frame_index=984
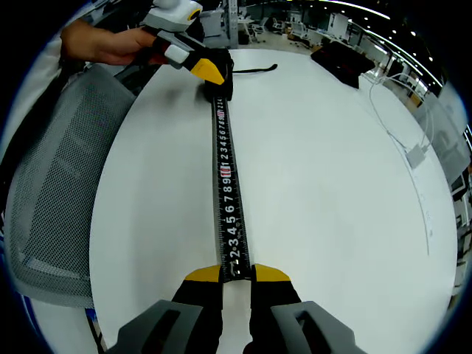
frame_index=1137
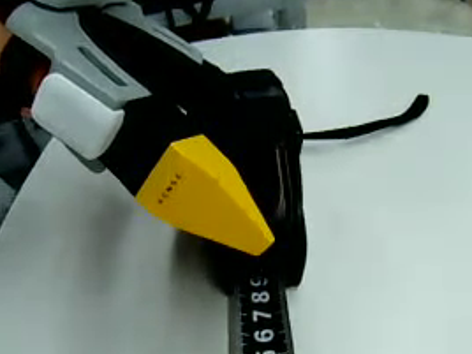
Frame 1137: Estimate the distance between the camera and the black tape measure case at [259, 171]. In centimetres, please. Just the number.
15.7

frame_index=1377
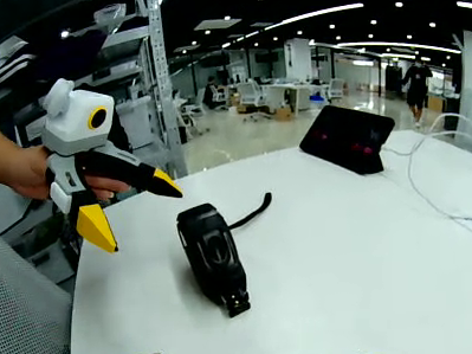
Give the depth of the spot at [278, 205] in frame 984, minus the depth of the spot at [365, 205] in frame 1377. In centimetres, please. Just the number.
-20.5

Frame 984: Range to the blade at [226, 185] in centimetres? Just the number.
14.5

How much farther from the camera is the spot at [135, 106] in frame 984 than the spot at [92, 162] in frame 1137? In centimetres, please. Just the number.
10.8

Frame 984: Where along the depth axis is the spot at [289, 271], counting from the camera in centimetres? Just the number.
12.9

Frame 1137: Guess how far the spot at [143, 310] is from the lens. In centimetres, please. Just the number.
17.5

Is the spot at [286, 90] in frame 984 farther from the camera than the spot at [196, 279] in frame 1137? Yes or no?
yes

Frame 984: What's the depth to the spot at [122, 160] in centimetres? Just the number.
18.5

